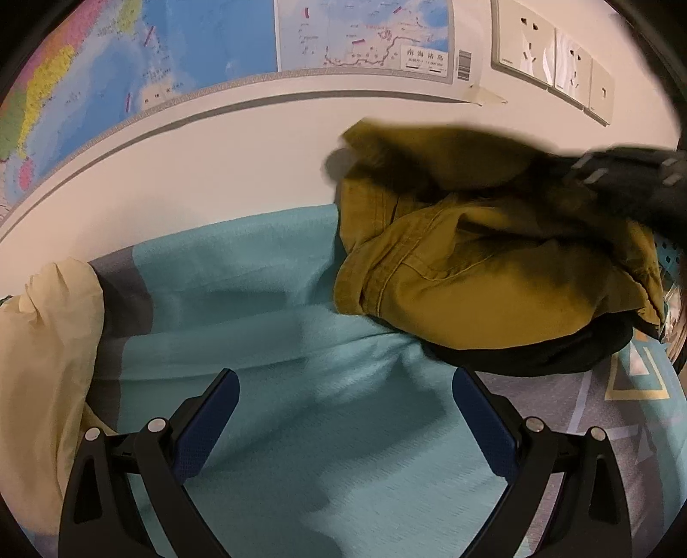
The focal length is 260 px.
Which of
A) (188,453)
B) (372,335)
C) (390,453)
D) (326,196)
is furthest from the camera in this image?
(326,196)

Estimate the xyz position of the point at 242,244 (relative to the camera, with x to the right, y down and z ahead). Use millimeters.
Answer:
(-85, -39, 206)

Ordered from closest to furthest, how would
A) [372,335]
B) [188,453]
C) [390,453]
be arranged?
[188,453] < [390,453] < [372,335]

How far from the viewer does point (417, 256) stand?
0.467 feet

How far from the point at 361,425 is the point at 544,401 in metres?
0.122

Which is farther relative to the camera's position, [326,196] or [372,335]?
[326,196]

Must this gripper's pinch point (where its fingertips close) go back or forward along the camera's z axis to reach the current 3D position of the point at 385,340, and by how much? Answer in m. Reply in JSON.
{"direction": "forward", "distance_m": 0.033}

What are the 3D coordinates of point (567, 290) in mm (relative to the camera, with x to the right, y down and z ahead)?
(133, 0, 115)

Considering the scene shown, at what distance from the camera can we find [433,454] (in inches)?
4.52

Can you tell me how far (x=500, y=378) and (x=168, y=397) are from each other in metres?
0.218

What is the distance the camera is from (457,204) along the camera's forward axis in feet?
0.485

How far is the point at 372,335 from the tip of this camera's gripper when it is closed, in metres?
0.041

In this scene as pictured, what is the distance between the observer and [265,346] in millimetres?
165

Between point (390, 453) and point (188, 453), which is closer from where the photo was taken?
point (188, 453)

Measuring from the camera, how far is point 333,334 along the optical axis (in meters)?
0.168

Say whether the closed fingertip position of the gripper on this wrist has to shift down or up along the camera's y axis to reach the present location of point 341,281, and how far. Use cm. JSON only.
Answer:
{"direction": "up", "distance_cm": 4.1}

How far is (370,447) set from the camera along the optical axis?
12.1 centimetres

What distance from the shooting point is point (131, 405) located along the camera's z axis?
0.129 metres

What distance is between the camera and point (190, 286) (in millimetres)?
207

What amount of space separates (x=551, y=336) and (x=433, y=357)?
0.249 feet

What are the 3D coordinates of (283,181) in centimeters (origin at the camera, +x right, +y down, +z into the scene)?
(-5.3, -9.6, 21.1)

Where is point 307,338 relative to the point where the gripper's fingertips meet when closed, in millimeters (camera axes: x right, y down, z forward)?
(-23, -5, 37)

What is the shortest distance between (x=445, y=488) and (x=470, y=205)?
16.3 cm

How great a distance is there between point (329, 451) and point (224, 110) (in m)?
0.247

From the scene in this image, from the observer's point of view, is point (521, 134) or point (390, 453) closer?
point (390, 453)

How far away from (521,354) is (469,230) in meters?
0.082

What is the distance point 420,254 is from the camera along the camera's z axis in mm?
142
